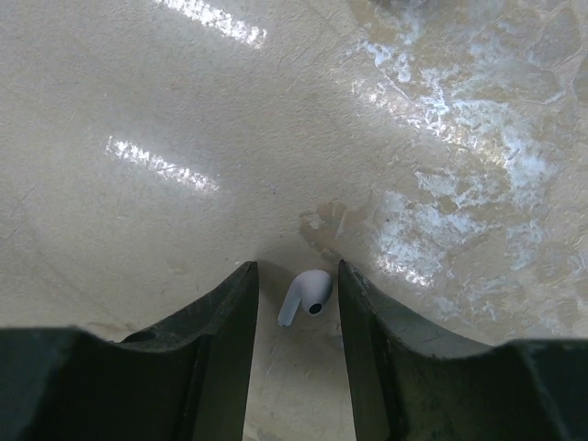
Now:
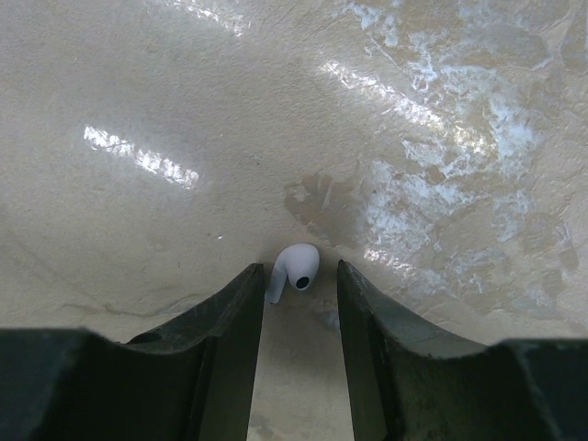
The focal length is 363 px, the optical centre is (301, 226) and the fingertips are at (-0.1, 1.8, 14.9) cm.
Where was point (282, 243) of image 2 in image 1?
[296, 269]
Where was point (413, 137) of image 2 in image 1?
[426, 168]
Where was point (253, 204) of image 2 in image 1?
[269, 231]
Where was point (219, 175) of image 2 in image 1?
[237, 203]
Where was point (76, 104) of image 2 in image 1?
[105, 137]
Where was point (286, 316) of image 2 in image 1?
[299, 339]
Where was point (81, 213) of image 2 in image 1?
[107, 237]
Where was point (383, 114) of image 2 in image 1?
[396, 146]
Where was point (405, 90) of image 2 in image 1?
[418, 123]
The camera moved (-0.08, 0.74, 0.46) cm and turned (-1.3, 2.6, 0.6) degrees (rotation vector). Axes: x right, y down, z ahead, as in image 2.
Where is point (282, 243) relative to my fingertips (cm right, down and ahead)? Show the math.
In image 1: (296, 269)
Lens distortion: small
With the camera's turn undone = (296, 269) rotated by (1.3, -2.6, -0.6) degrees = (280, 261)
Disparity in y = 261 - 243 = 18 px
Pixels from centre = 261 - 226 = 35 px
Depth = (focal length · move down - pixels from centre · move ahead) / disparity = (363 · 0.74 - 35 · 0.46) / 18 = (268.62 - 16.1) / 18 = 252.52 / 18 = 14.0 cm
Right of the camera = (x - centre x) · depth / focal length = (282 - 301) · 14.0 / 363 = -0.7 cm
Down from the camera = (y - centre y) · depth / focal length = (243 - 226) · 14.0 / 363 = 0.7 cm
Offset = (right, down, depth) - fingertips = (-0.7, 0.7, 14.0) - (-0.1, 1.8, 14.9) = (-0.6, -1.1, -0.9) cm
Would the fingertips close on that exact spot? maybe
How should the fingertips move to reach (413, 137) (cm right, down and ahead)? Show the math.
In image 1: (426, 168)
Lens distortion: small
With the camera's turn undone = (426, 168) rotated by (1.3, -2.6, -0.6) degrees = (408, 159)
Disparity in y = 159 - 137 = 22 px
Pixels from centre = 159 - 226 = -67 px
Depth = (focal length · move down - pixels from centre · move ahead) / disparity = (363 · 0.74 - (-67) · 0.46) / 22 = (268.62 - (-30.82)) / 22 = 299.44 / 22 = 13.6 cm
Right of the camera = (x - centre x) · depth / focal length = (413 - 301) · 13.6 / 363 = 4.2 cm
Down from the camera = (y - centre y) · depth / focal length = (137 - 226) · 13.6 / 363 = -3.3 cm
Offset = (right, down, depth) - fingertips = (4.2, -3.3, 13.6) - (-0.1, 1.8, 14.9) = (4.3, -5.1, -1.3) cm
Would the fingertips close on that exact spot? no
